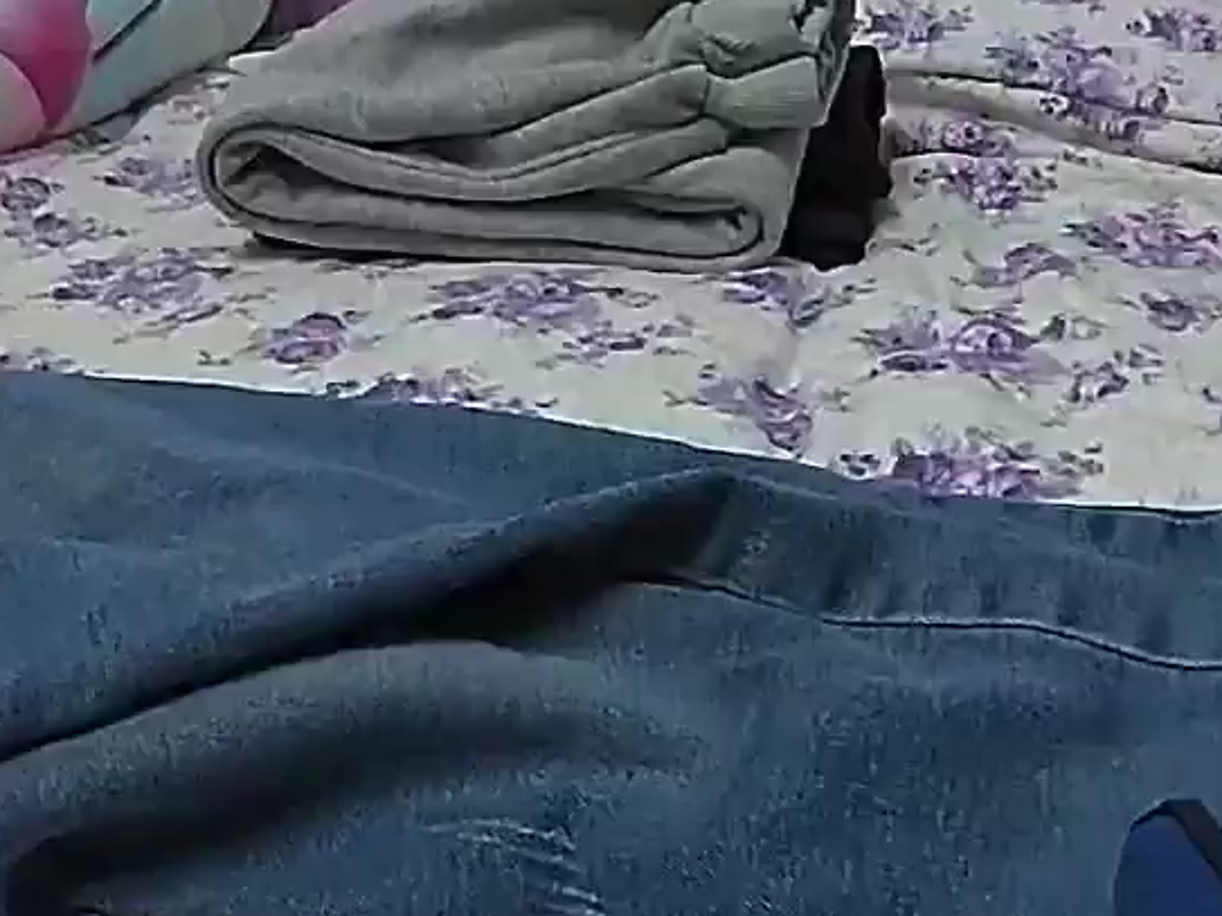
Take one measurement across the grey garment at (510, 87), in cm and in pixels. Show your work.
Actual size ≈ 24.6 cm
Endpoints: (237, 77), (826, 99)
Size in the image = √((826 - 237)² + (99 - 77)²) = 589 px
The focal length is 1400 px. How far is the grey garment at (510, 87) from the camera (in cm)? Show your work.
Distance from the camera = focal length × actual size / size in the image = 1400 × 24.6 / 589 = 58.5 cm
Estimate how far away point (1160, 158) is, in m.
0.659
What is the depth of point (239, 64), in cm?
88.6
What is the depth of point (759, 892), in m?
0.199
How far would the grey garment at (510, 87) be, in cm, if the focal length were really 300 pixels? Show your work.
Distance from the camera = focal length × actual size / size in the image = 300 × 24.6 / 589 = 12.5 cm
